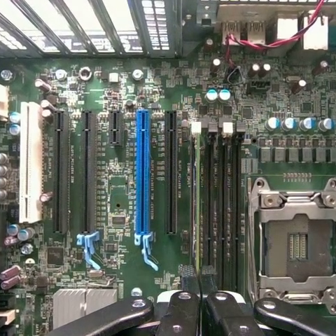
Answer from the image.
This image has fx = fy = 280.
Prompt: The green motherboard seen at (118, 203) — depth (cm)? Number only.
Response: 21.2

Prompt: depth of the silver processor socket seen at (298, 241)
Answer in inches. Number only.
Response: 7.9

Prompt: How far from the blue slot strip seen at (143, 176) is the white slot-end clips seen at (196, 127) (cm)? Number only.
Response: 5.3

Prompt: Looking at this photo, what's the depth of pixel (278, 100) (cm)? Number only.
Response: 20.8

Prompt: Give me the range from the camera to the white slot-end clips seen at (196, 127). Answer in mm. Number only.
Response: 192

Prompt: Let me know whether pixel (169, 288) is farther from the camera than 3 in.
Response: Yes

